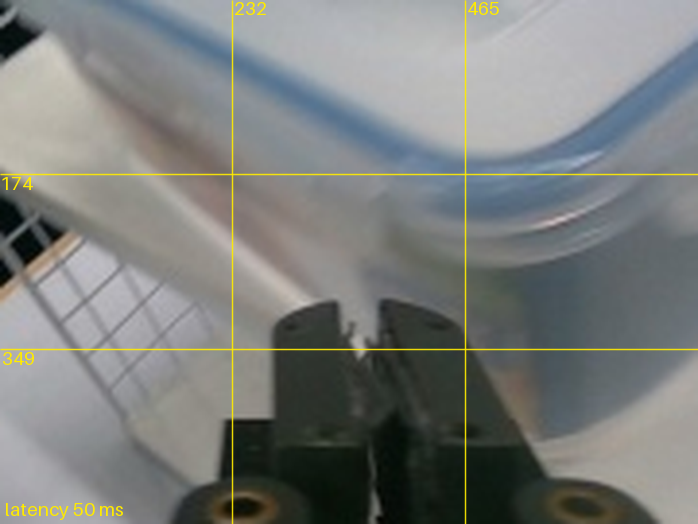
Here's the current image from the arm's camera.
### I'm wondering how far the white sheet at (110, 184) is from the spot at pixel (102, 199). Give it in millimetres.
7 millimetres.

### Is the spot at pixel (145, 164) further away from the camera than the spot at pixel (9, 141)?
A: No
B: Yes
A

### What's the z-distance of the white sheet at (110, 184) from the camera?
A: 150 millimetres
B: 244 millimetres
B

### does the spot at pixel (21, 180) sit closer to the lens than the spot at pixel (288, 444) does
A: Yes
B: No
B

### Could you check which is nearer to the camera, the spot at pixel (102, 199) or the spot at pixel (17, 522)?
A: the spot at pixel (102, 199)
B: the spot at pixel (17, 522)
A

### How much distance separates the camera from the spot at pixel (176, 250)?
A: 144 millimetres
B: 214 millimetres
B

